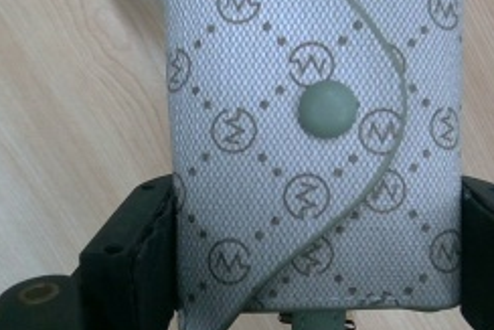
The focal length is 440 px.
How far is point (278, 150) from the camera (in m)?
0.080
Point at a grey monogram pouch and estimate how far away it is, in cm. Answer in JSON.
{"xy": [314, 124], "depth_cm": 7.9}
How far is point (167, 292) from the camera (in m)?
0.083
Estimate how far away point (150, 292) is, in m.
0.074
